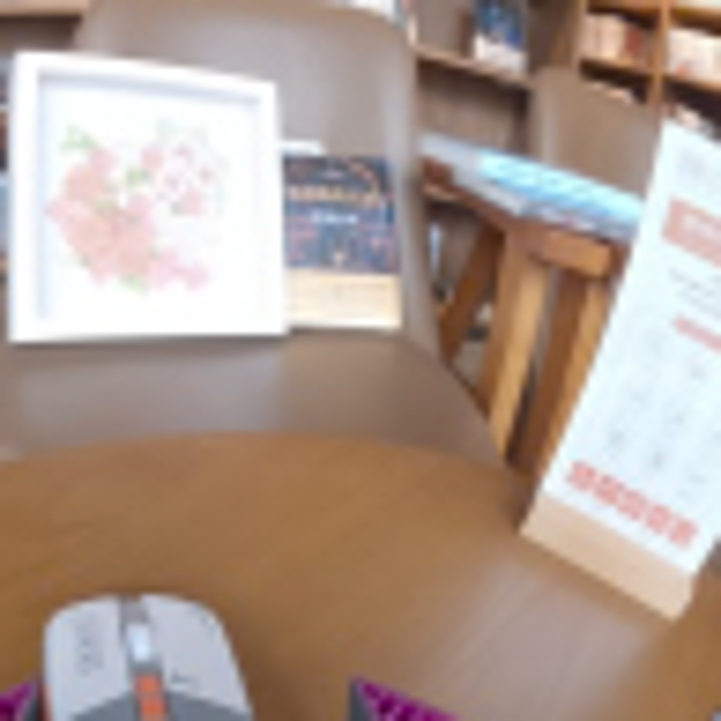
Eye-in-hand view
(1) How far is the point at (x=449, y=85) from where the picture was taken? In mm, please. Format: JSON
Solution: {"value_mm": 1884}
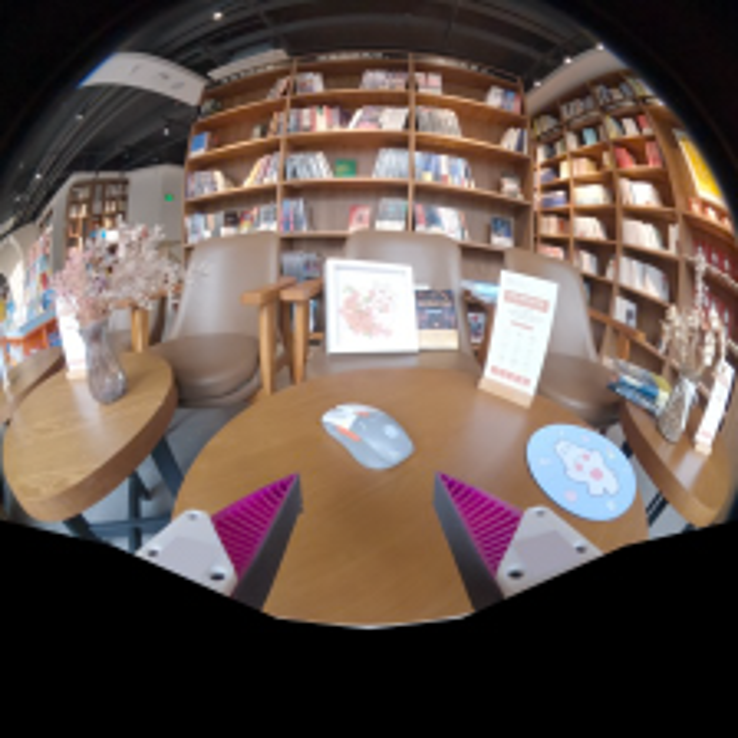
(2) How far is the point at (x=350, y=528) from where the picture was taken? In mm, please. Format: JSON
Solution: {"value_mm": 238}
